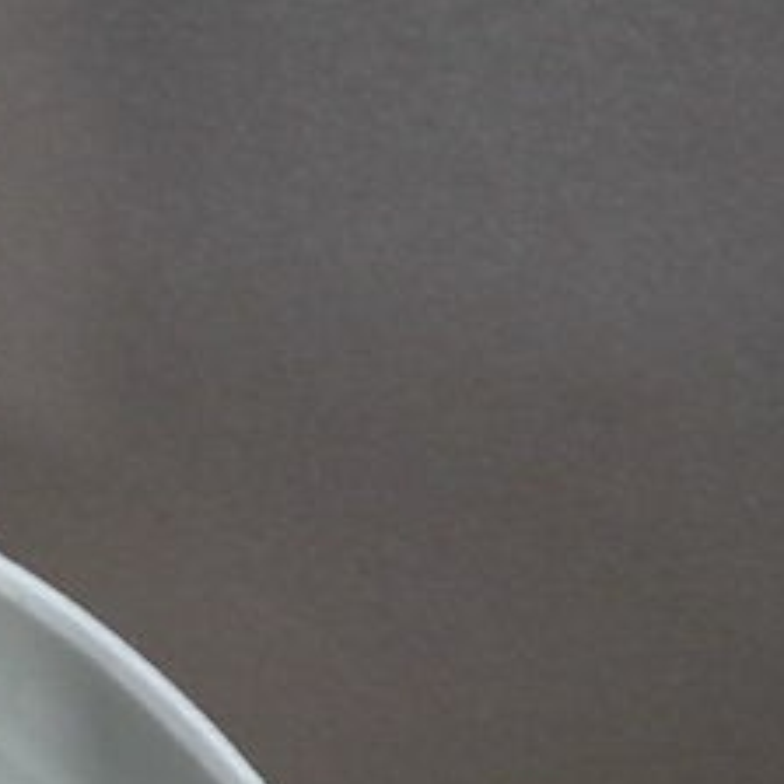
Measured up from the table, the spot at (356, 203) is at 0.000 m.
